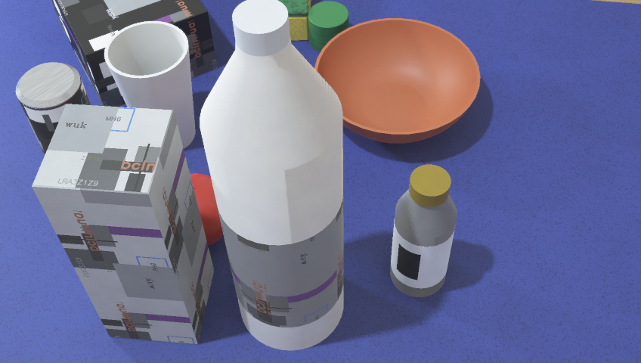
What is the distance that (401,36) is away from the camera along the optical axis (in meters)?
0.81

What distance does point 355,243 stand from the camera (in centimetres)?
69.7

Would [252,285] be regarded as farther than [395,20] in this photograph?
No

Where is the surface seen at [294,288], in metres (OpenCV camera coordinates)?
(-0.019, 0.077, 0.557)

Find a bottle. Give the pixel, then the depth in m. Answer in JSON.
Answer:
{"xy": [278, 181], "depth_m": 0.459}

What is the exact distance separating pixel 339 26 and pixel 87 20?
25.7 cm

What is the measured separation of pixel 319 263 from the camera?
1.793ft

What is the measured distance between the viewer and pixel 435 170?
57.9cm

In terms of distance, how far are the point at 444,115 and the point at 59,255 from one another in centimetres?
38.8

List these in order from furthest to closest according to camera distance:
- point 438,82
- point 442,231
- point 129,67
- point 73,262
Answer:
point 438,82 > point 129,67 > point 442,231 > point 73,262

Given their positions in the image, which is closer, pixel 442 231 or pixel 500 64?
pixel 442 231

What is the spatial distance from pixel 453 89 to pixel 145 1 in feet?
1.06

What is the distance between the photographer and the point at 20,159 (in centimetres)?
76.8

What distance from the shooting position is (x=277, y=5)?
0.42 metres

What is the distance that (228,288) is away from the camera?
0.67m

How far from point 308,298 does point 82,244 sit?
165mm

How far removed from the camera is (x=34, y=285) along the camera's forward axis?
2.226 feet

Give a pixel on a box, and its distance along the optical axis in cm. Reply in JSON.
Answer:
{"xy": [128, 219], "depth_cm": 50.3}

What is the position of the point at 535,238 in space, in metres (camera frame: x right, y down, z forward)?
(0.192, 0.051, 0.695)
